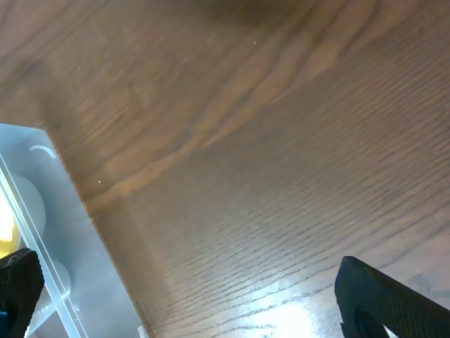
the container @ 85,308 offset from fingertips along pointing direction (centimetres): 18.7
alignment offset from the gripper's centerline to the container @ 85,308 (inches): 4.7 to the left, 9.2 down
